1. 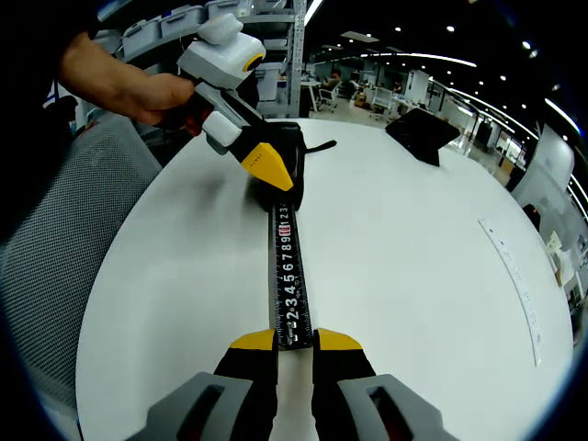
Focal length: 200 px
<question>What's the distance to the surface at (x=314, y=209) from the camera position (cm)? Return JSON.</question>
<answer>{"estimate_cm": 22.4}</answer>
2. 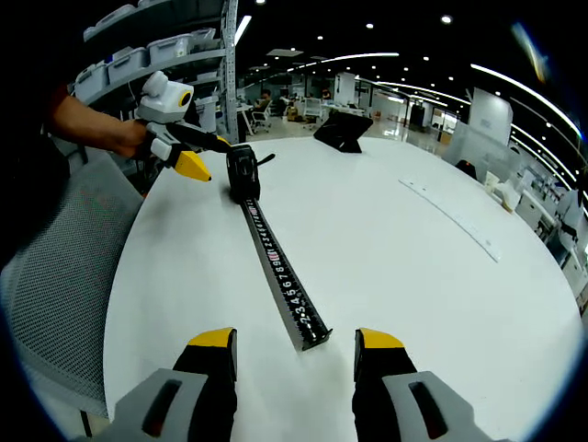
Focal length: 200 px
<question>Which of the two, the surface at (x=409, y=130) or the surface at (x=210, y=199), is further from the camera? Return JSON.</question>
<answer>{"estimate": "surface at (x=409, y=130)"}</answer>
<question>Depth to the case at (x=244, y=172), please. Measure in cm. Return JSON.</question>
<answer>{"estimate_cm": 28.2}</answer>
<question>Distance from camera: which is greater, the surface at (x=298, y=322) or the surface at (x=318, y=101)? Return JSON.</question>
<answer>{"estimate": "surface at (x=318, y=101)"}</answer>
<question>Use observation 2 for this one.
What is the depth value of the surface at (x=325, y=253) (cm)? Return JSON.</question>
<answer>{"estimate_cm": 23.0}</answer>
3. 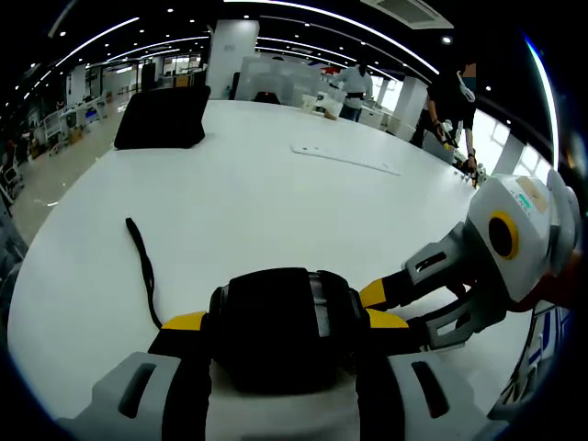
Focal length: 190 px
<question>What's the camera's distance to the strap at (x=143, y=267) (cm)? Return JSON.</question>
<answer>{"estimate_cm": 14.8}</answer>
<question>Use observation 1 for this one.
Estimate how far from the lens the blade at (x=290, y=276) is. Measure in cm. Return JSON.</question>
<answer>{"estimate_cm": 14.1}</answer>
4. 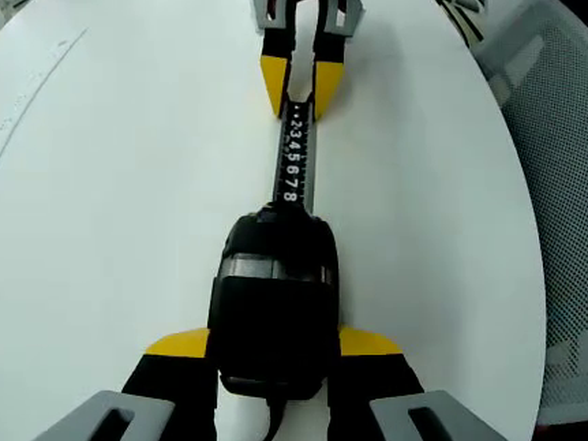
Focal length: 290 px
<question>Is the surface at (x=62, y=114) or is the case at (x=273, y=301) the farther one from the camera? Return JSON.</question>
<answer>{"estimate": "surface at (x=62, y=114)"}</answer>
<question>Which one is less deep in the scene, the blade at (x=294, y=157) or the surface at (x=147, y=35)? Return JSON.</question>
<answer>{"estimate": "blade at (x=294, y=157)"}</answer>
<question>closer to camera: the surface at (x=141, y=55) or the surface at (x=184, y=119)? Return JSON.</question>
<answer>{"estimate": "surface at (x=184, y=119)"}</answer>
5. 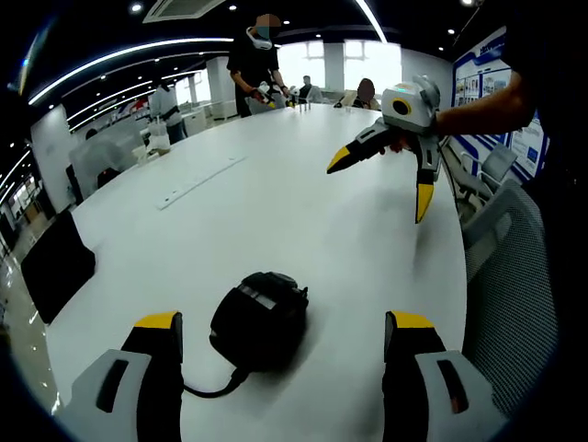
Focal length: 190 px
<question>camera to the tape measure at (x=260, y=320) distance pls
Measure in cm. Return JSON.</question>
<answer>{"estimate_cm": 11.8}</answer>
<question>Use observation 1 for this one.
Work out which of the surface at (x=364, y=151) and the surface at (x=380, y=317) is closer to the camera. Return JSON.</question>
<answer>{"estimate": "surface at (x=380, y=317)"}</answer>
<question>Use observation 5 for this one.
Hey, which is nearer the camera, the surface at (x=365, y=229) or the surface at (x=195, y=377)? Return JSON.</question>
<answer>{"estimate": "surface at (x=195, y=377)"}</answer>
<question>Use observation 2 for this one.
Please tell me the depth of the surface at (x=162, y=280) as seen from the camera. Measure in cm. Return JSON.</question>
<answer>{"estimate_cm": 18.7}</answer>
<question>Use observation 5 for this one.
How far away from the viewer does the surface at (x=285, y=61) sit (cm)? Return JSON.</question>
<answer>{"estimate_cm": 428.5}</answer>
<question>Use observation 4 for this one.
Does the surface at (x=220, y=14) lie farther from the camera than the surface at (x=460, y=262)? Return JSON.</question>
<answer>{"estimate": true}</answer>
